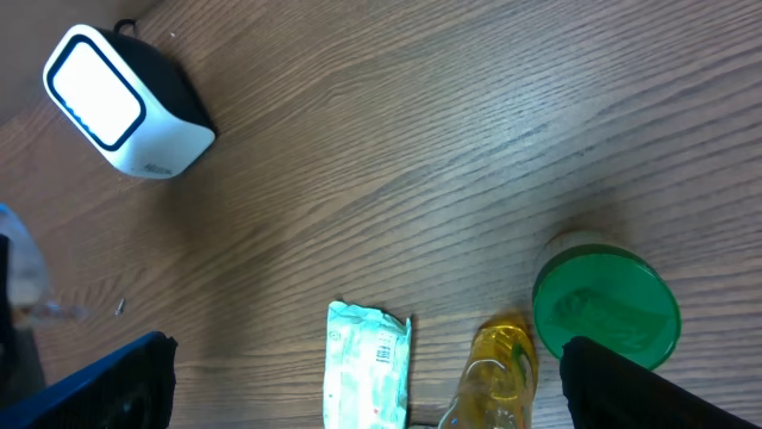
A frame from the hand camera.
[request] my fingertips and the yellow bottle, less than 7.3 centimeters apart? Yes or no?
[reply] no
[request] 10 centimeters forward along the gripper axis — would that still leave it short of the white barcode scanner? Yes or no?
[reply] yes
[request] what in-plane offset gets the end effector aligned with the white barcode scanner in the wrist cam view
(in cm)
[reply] left 22.5 centimeters and up 3.2 centimeters
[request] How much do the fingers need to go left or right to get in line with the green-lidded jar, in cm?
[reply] right 11.1 centimeters
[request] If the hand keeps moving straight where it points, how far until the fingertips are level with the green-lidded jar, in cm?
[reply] 8.6 centimeters
